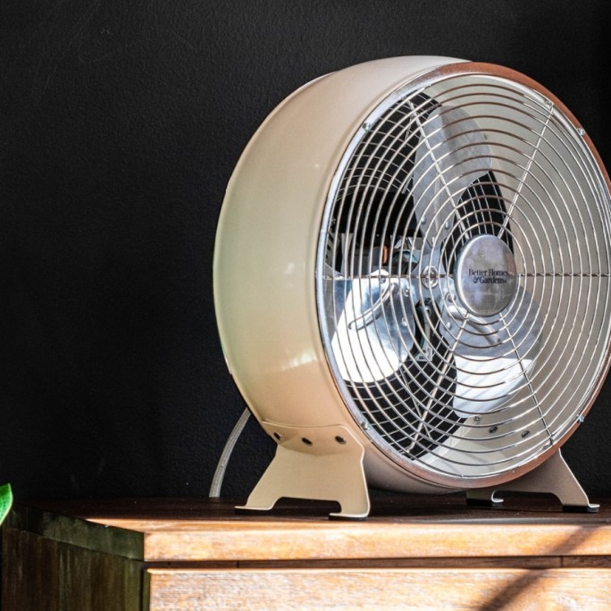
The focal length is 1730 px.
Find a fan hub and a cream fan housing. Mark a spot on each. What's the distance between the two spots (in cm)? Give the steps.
Fan hub: at (486, 275), depth ≈ 99.5 cm
Cream fan housing: at (417, 282), depth ≈ 97.6 cm
Offset in the image plane ≈ 4.0 cm
Depth offset = 99.5 − 97.6 = 1.9 cm
Straight-line distance = √(offset in the image plane² + depth offset²) = √(4.0² + 1.9²) = 4.4 cm
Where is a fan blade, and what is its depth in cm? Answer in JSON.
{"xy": [447, 167], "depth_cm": 101.0}
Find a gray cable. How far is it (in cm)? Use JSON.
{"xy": [228, 454], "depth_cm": 111.3}
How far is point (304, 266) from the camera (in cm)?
92.4
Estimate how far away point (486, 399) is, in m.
1.025
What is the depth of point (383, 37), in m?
1.194
